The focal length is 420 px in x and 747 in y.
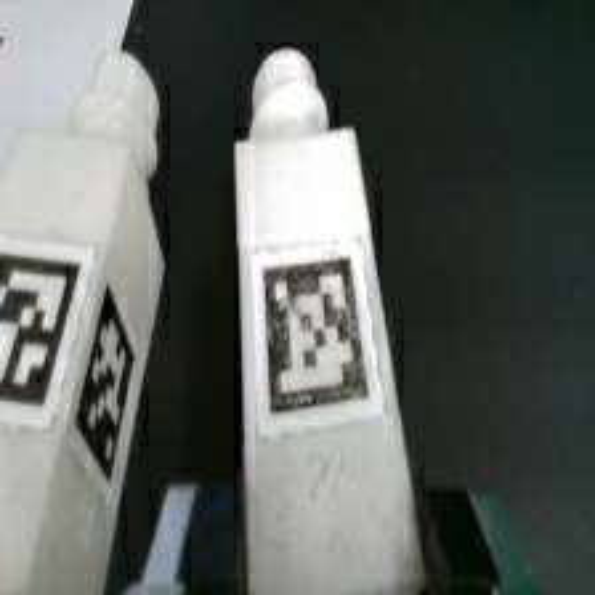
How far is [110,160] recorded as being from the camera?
10.3 cm

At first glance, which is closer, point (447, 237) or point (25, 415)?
point (25, 415)

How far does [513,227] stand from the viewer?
0.449 ft

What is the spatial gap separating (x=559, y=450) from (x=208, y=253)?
0.104 meters

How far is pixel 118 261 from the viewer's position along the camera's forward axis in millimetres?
99

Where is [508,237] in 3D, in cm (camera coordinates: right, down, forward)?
(6.6, -1.0, 13.5)

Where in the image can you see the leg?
(325, 320)

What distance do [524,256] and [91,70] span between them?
156 millimetres

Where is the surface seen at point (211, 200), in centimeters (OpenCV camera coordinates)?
(-3.0, -1.7, 13.8)

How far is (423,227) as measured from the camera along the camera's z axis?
13.6cm

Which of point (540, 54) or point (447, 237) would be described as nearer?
point (447, 237)

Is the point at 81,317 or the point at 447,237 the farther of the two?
the point at 447,237

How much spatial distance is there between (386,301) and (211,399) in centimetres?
5.4

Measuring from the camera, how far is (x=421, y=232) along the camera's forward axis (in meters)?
0.135

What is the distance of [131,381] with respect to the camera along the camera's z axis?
0.109m

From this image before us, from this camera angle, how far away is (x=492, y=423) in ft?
0.374

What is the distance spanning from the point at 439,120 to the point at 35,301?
12.9cm

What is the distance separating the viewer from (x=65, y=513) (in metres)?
0.082
